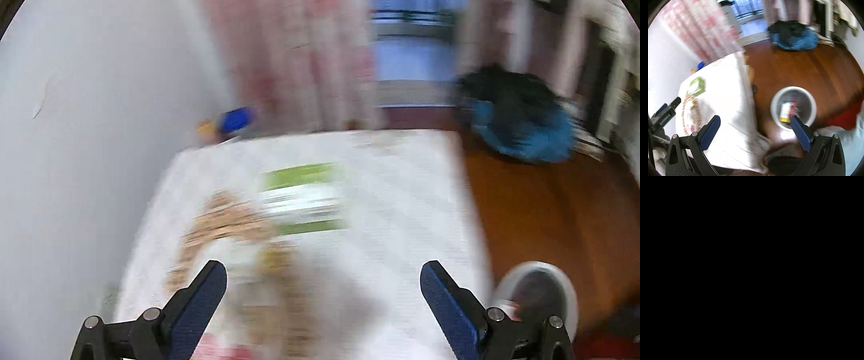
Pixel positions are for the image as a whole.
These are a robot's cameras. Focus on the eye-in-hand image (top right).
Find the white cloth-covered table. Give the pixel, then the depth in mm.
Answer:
(729, 88), 343 mm

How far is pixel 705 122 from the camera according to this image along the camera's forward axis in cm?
30.9

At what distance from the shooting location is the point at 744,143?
0.808 feet

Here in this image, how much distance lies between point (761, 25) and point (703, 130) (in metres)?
1.981

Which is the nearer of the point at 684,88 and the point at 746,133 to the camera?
the point at 746,133

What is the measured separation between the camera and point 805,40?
0.677m

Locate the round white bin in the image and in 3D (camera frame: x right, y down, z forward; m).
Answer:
(794,107), at (0.293, 0.114, 0.577)

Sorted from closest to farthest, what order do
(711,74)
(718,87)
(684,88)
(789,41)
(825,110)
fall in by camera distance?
(718,87) → (711,74) → (684,88) → (825,110) → (789,41)

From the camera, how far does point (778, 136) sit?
0.599 metres

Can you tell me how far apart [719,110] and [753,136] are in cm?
16.9

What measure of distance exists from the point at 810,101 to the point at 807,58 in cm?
68.3

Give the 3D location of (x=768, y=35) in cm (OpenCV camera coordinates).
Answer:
(21.0, -90.9, 111.5)

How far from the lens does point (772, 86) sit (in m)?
0.778

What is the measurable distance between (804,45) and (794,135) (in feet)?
3.059

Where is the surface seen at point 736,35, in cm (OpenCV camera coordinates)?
(-34.6, -103.3, 126.2)

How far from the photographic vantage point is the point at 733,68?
0.382m

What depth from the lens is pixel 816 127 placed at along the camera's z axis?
0.528m

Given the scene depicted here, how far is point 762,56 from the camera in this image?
0.952 meters

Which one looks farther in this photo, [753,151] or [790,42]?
[790,42]
